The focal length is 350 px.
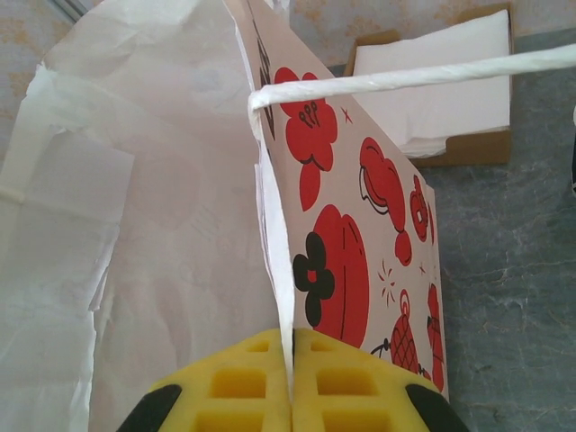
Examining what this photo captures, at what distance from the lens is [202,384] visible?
6.4 cm

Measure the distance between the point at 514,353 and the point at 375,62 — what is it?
0.408m

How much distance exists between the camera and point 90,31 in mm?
145

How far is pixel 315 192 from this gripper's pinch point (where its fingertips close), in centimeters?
5.3

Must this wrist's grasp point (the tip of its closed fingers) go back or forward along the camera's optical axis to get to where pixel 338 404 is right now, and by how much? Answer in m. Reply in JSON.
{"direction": "back", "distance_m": 0.035}

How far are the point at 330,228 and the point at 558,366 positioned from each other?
0.297 m

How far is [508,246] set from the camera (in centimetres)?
35.8

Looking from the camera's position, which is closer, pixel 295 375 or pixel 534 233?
pixel 295 375

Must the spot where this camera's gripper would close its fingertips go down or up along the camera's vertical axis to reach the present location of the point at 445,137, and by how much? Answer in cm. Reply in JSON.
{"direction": "up", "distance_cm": 12.1}

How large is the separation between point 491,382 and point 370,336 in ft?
0.808

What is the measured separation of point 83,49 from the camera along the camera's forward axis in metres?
0.153

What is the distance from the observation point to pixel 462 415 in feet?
1.016

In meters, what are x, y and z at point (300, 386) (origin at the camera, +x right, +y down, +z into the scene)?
(0.002, 0.031, 0.063)

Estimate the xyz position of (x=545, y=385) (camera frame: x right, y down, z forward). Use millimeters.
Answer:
(214, 146, 294)

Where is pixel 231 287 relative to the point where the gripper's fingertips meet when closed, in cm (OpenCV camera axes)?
(-4.5, 2.0, 16.7)

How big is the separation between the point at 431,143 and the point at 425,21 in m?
0.246

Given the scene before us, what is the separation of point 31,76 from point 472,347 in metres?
0.873

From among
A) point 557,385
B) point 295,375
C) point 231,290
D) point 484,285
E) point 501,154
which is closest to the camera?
point 295,375

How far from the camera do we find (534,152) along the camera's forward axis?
0.391m

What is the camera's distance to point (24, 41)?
0.678 meters

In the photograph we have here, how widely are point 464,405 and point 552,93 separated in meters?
0.367

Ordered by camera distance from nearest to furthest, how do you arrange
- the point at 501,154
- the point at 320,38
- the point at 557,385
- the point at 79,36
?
the point at 79,36 → the point at 557,385 → the point at 501,154 → the point at 320,38

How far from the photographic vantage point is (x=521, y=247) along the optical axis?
352 mm

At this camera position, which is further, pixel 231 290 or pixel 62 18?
pixel 62 18

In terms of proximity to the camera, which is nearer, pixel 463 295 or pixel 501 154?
pixel 463 295

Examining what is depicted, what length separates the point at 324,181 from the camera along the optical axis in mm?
132

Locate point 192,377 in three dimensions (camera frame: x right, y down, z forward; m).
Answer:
(-0.019, 0.031, 0.066)
